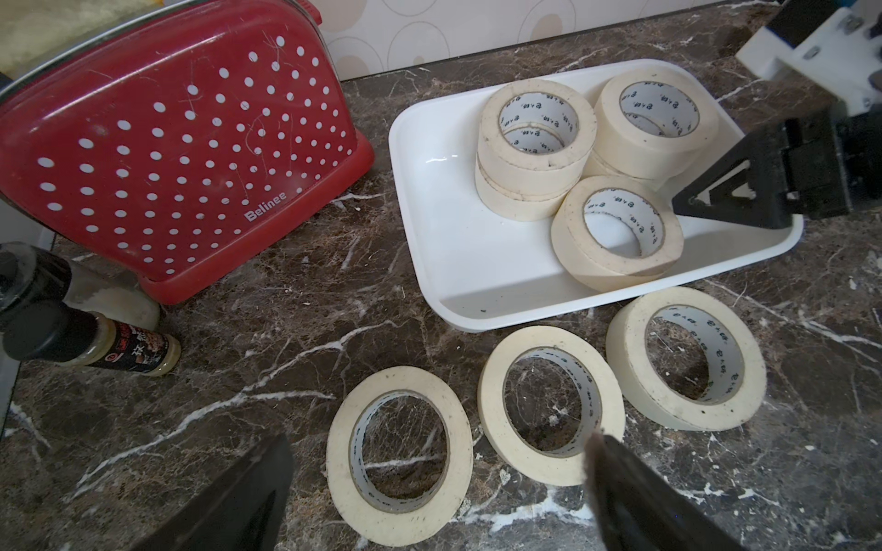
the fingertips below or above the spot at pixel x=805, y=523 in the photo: Above.
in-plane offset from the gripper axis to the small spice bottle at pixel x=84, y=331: Left: 27 cm, down: 5 cm.
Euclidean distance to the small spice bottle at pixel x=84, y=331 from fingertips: 30 cm.
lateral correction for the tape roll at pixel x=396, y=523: Left: 3 cm.
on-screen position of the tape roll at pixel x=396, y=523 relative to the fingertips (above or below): Below.
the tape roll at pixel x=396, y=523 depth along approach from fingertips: 6 cm.
